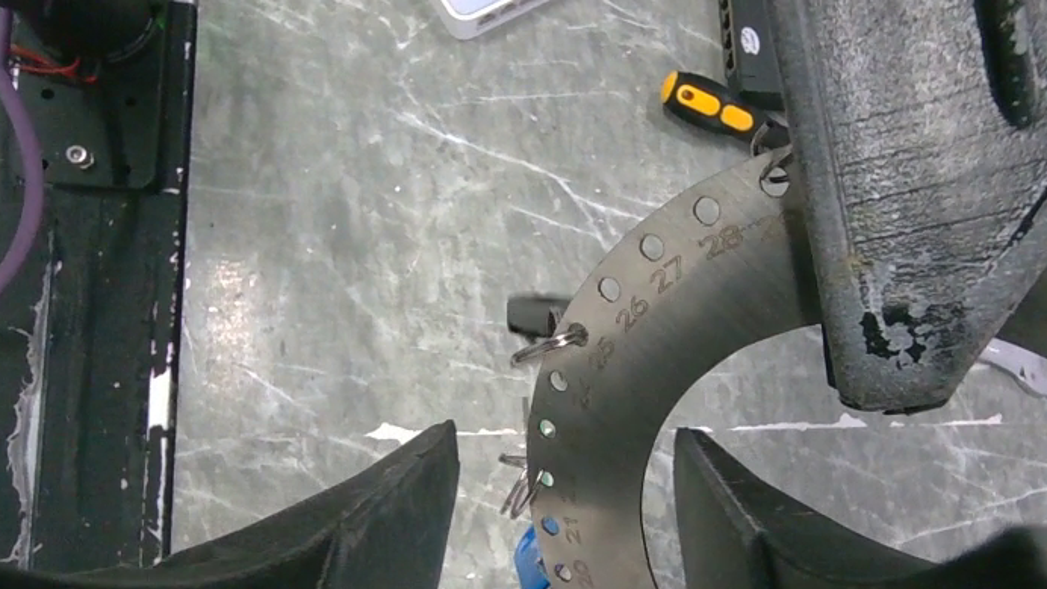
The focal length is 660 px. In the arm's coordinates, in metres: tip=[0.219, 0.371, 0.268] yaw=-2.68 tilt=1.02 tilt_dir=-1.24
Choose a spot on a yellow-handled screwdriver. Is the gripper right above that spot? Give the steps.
Yellow-handled screwdriver: at (698, 99)
Going straight down, the gripper lands at: (566, 442)
Gap right in the image: about 0.121 m
Gap up in the image: about 0.223 m
Image right, in the arm's axes = (cos(yaw), sin(yaw)) = (cos(-2.68), sin(-2.68)) = (-0.895, -0.445)
Image up, in the arm's axes = (-sin(yaw), cos(yaw)) = (0.445, -0.895)
Move = gap right * image right + gap up * image up = 0.121 * (-0.895, -0.445) + 0.223 * (0.445, -0.895) = (-0.009, -0.253) m
New position = tip + move = (0.219, 0.371) + (-0.009, -0.253) = (0.210, 0.118) m
Distance to move = sqrt((-0.009)^2 + (-0.253)^2) = 0.253 m
Lined up (within 0.02 m)? 0.253 >= 0.02, so no
